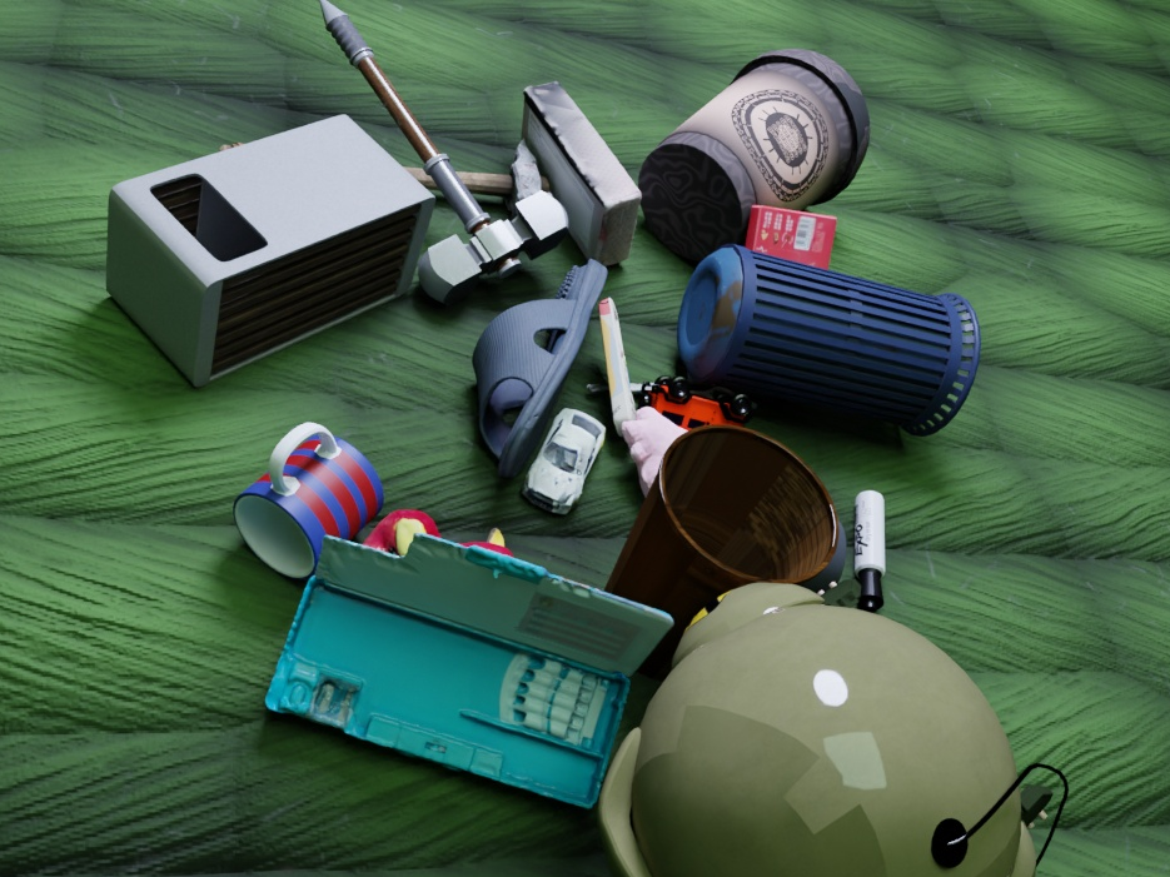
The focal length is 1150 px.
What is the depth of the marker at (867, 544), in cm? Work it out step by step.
Opposite edges: (870, 490), (870, 612)
Physical size across the line of sight ≈ 10.7 cm
Size in pixels = 612 - 490 = 122 px
Depth = focal length · physical size / size in pixels = 1150 · 10.7 / 122 = 100.9 cm
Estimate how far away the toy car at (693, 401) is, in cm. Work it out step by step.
Opposite edges: (635, 390), (747, 421)
Physical size across the line of sight ≈ 10.3 cm
Size in pixels = √((747 - 635)² + (421 - 390)²) = 116 px
Depth = focal length · physical size / size in pixels = 1150 · 10.3 / 116 = 102.1 cm
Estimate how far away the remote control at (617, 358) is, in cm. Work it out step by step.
Opposite edges: (604, 298), (621, 435)
Physical size across the line of sight ≈ 12.2 cm
Size in pixels = √((621 - 604)² + (435 - 298)²) = 138 px
Depth = focal length · physical size / size in pixels = 1150 · 12.2 / 138 = 101.7 cm
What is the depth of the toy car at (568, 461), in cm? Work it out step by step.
Opposite edges: (588, 414), (541, 509)
Physical size across the line of sight ≈ 8.8 cm
Size in pixels = √((588 - 541)² + (509 - 414)²) = 106 px
Depth = focal length · physical size / size in pixels = 1150 · 8.8 / 106 = 95.5 cm
